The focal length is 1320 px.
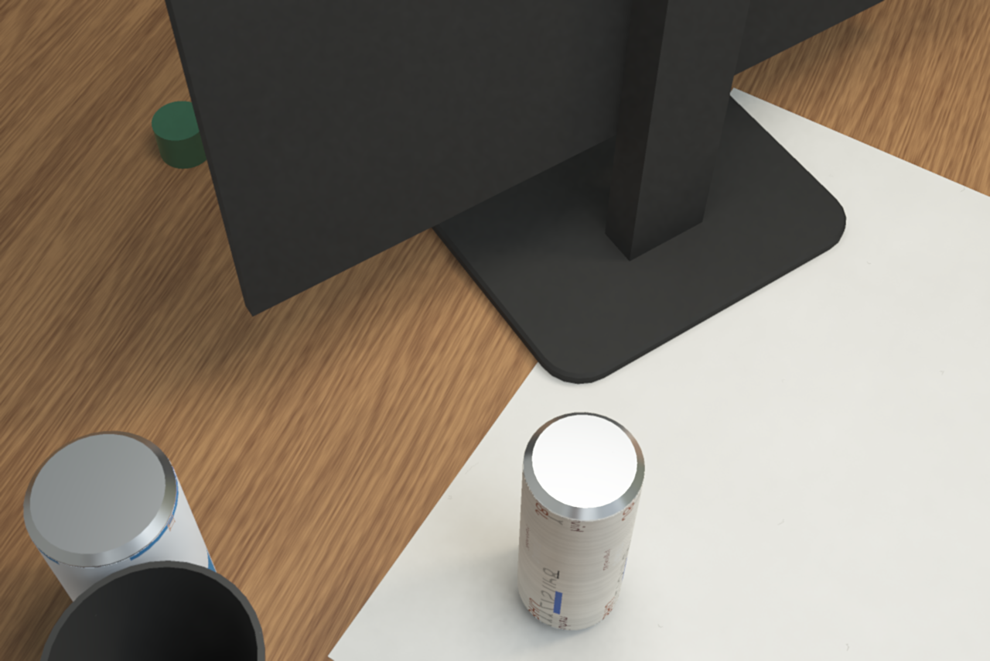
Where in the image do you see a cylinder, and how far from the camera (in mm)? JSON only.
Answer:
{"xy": [178, 135], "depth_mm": 816}

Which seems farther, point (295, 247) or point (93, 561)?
point (295, 247)

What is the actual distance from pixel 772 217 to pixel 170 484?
408 mm

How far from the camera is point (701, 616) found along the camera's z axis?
26.35 inches

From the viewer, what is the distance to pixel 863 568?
684 millimetres

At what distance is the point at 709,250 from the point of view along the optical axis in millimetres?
788

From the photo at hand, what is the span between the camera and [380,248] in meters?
0.68

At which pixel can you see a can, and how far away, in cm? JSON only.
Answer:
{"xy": [109, 510], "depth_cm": 56.7}

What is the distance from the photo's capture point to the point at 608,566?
0.60m

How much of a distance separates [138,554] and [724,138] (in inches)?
18.15

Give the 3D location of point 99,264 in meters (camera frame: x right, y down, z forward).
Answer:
(-0.238, -0.040, 0.793)

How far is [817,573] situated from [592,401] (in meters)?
0.15

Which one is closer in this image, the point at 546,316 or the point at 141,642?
the point at 141,642

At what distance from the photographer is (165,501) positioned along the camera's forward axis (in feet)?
1.87

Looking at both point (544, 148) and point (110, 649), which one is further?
point (544, 148)

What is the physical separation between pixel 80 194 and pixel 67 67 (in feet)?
0.37

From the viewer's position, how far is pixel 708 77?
68.4 centimetres

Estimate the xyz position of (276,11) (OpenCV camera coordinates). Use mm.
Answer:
(-86, -126, 518)

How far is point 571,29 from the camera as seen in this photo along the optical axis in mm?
634
